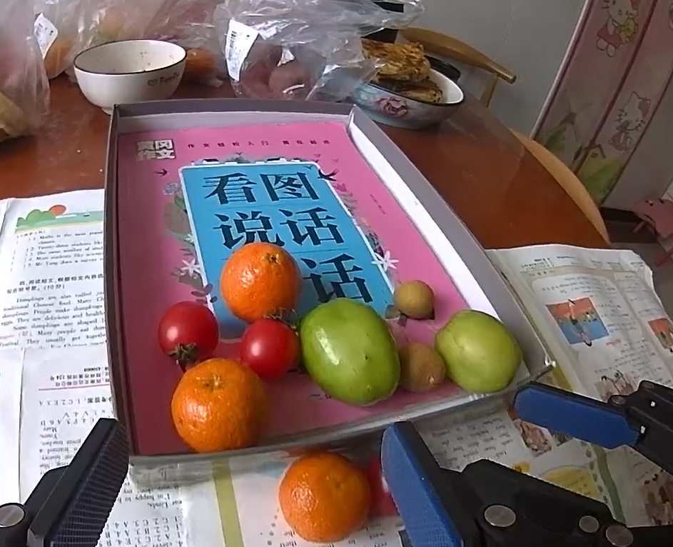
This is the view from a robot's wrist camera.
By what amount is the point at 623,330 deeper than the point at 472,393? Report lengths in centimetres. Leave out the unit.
12.1
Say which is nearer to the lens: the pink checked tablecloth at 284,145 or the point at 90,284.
Not in this picture.
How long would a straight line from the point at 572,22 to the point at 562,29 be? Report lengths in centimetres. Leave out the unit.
6.4
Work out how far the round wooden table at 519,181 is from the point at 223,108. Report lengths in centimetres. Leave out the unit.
34.9
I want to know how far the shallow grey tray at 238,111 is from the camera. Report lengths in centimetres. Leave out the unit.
37.3
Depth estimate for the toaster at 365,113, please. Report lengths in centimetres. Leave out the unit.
No toaster in view.
